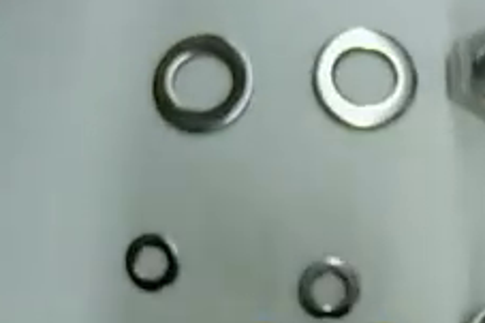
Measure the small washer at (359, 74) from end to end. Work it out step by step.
Actual size ≈ 3.4 cm
Edge pixels: (328, 43), (399, 114)
Size in the image = sqrt((399 - 328)^2 + (114 - 43)^2) = 100 px
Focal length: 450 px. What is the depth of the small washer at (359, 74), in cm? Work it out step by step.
Distance = focal length * actual size / size in the image = 450 * 3.4 / 100 = 15.3 cm
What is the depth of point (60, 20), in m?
0.16
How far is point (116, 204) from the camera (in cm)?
14.1
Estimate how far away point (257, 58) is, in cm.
15.4
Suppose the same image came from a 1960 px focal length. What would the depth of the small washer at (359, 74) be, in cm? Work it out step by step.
Distance = focal length * actual size / size in the image = 1960 * 3.4 / 100 = 66.6 cm
